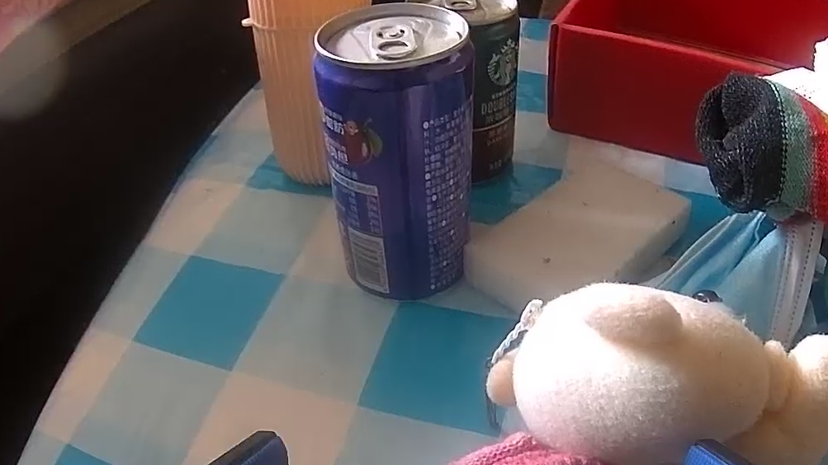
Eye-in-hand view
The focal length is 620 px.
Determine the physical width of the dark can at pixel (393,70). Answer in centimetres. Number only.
5.1
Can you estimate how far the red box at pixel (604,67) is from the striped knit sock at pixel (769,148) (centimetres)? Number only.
16.3
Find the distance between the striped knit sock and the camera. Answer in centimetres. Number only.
17.5
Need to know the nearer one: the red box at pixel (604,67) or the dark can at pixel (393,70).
dark can
